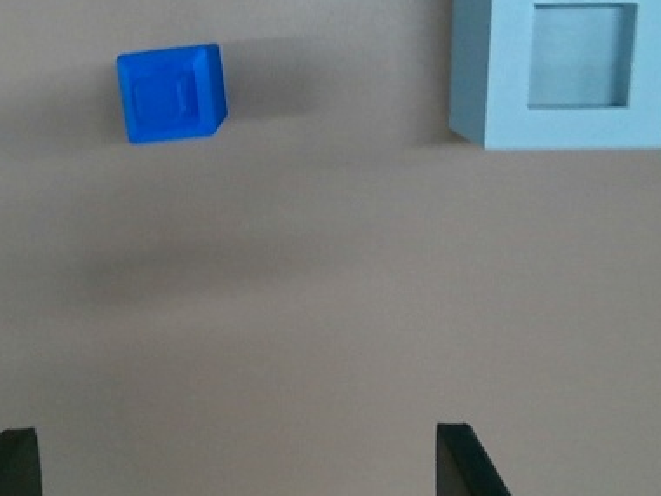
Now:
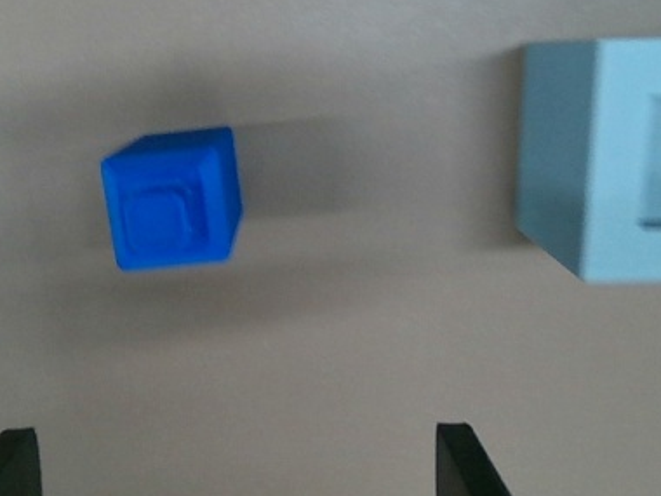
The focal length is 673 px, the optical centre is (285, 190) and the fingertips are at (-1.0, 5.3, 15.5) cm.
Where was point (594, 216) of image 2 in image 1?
[491, 99]
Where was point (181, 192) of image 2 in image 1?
[179, 79]
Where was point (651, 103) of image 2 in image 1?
[534, 10]
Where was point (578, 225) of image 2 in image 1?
[483, 109]
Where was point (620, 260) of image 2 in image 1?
[512, 133]
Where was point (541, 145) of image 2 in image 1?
[462, 53]
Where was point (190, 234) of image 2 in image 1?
[185, 112]
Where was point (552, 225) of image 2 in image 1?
[468, 114]
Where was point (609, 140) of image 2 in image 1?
[502, 38]
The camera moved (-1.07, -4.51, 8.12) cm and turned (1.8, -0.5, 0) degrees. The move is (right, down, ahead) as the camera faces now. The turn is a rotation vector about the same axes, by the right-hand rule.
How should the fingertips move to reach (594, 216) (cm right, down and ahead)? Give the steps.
Match in image 1: (491, 99)
Lens distortion: small
Corrected for the turn = (491, 99) rotated by (-1.8, 0.5, 0) degrees = (497, 120)
Disparity in x = 497 - 594 = -97 px
Pixels from centre = 497 - 285 = 212 px
Depth = (focal length * move right - pixels from centre * move ahead) / disparity = (673 * (-1.07) - 212 * 8.12) / (-97) = (-720.11 - 1721.44) / (-97) = -2441.55 / (-97) = 25.2 cm
Right of the camera = (x - centre x) * depth / focal length = (594 - 285) * 25.2 / 673 = 11.6 cm
Down from the camera = (y - centre y) * depth / focal length = (216 - 190) * 25.2 / 673 = 1.0 cm
From the fingertips = (right, down, depth) - fingertips = (11.6, 1.0, 25.2) - (-1.0, 5.3, 15.5) = (12.6, -4.3, 9.7) cm
Is that point where the fingertips would close? no
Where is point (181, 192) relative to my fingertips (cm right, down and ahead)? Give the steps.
Match in image 1: (179, 79)
Lens distortion: small
Corrected for the turn = (179, 79) rotated by (-1.8, 0.5, 0) degrees = (185, 101)
Disparity in y = 101 - 192 = -91 px
Pixels from centre = 101 - 190 = -89 px
Depth = (focal length * move down - pixels from centre * move ahead) / disparity = (673 * (-4.51) - (-89) * 8.12) / (-91) = (-3035.23 - (-722.68)) / (-91) = -2312.55 / (-91) = 25.4 cm
Right of the camera = (x - centre x) * depth / focal length = (181 - 285) * 25.4 / 673 = -3.9 cm
Down from the camera = (y - centre y) * depth / focal length = (192 - 190) * 25.4 / 673 = 0.1 cm
From the fingertips = (right, down, depth) - fingertips = (-3.9, 0.1, 25.4) - (-1.0, 5.3, 15.5) = (-2.9, -5.2, 9.9) cm
Is that point where the fingertips would close? no
